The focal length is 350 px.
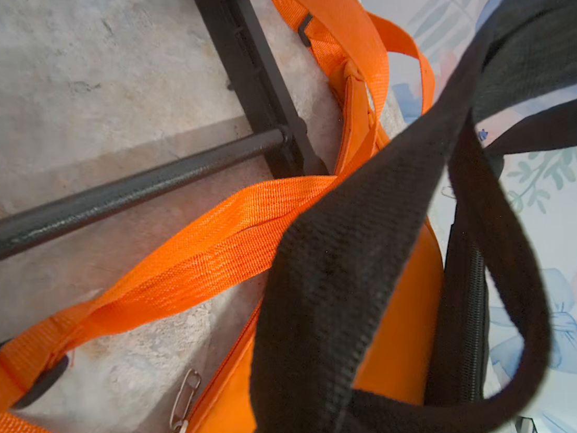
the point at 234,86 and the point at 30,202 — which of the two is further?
the point at 234,86

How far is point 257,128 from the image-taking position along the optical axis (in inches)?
9.45

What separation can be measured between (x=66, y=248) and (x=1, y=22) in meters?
0.095

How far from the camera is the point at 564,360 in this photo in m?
0.453

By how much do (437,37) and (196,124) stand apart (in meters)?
0.342

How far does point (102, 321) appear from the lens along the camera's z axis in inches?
5.52

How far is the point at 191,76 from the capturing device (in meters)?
0.216

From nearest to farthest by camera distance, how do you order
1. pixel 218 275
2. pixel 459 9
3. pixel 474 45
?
pixel 474 45, pixel 218 275, pixel 459 9

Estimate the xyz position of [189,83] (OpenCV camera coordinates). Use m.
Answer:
(-0.060, -0.074, 0.214)

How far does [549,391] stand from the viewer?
1.567 ft

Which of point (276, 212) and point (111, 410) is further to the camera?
point (276, 212)

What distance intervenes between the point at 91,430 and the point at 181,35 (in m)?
0.203

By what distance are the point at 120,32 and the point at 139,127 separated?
0.161ft

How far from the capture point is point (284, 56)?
0.929ft

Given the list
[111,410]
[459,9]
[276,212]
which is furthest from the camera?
[459,9]

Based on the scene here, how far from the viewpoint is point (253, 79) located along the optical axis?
0.764 ft

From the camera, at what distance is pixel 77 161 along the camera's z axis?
0.523 ft

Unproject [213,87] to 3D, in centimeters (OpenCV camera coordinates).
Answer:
(-4.8, -7.6, 22.7)

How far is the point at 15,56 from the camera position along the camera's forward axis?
152mm

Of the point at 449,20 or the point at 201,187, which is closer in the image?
the point at 201,187

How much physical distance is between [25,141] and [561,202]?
488mm

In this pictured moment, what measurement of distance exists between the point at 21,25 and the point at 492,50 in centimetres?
18.6

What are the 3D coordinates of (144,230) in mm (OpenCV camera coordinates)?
(-73, 7, 174)
